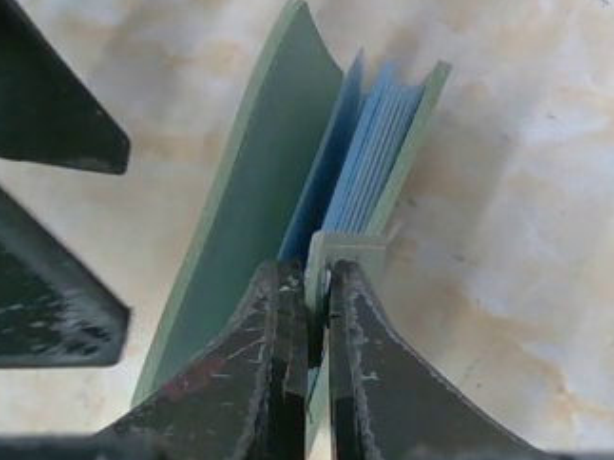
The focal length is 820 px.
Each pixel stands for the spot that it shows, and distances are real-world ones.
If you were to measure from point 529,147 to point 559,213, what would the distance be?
0.022 m

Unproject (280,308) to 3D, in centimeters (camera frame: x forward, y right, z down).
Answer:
(11.7, -0.4, 1.1)

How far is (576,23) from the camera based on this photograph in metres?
0.244

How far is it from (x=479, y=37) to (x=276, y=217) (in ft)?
0.319

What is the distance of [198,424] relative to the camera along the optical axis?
80mm

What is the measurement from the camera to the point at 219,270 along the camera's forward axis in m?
0.191

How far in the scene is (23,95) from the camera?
0.780ft

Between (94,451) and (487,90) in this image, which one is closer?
(94,451)

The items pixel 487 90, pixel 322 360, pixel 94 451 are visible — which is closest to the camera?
pixel 94 451

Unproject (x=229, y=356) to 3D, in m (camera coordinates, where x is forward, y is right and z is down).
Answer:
(0.100, -0.009, 0.015)

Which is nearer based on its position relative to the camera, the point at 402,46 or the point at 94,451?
the point at 94,451

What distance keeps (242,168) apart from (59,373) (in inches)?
4.98

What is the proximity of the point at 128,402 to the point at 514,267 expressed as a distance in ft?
0.424

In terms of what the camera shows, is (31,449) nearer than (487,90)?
Yes

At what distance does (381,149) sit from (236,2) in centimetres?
11.9

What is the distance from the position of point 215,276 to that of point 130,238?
0.314ft

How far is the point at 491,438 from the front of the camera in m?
0.078

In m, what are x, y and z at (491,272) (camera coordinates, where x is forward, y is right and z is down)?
(0.243, 0.055, 0.012)

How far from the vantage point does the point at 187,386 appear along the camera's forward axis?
0.297 feet

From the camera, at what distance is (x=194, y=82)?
10.96 inches

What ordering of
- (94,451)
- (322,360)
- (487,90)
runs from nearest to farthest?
(94,451), (322,360), (487,90)

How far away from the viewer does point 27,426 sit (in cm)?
28.0

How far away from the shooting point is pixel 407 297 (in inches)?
9.80
